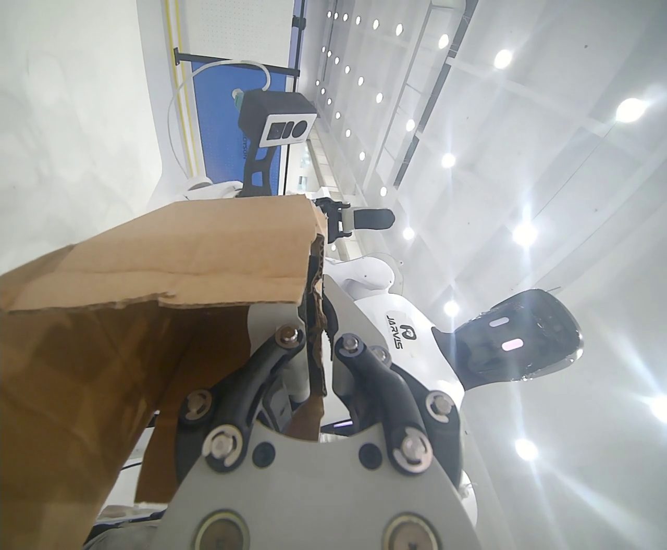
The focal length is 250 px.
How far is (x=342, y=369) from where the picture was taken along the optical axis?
0.289 feet

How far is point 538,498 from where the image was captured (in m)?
2.993

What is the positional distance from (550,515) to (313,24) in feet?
33.503

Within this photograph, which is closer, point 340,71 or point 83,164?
point 83,164

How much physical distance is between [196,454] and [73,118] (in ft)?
1.433

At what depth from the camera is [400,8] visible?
184.09 inches

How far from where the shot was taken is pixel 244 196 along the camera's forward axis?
0.896 feet

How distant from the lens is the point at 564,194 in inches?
120.82

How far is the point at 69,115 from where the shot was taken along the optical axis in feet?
0.906

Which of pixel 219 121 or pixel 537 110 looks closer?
pixel 219 121

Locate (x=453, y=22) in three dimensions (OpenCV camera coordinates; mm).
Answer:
(2302, -4386, 3868)

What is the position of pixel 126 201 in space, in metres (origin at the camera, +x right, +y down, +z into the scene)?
(-0.357, -0.144, 0.446)

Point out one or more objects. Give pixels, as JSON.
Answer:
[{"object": "plain brown carton", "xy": [155, 254]}]

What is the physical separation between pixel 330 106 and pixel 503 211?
5671mm

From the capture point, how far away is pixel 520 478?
322.3cm

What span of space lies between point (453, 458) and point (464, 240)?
16.576 feet

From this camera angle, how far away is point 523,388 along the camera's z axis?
326.7cm

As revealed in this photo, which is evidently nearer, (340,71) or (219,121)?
(219,121)
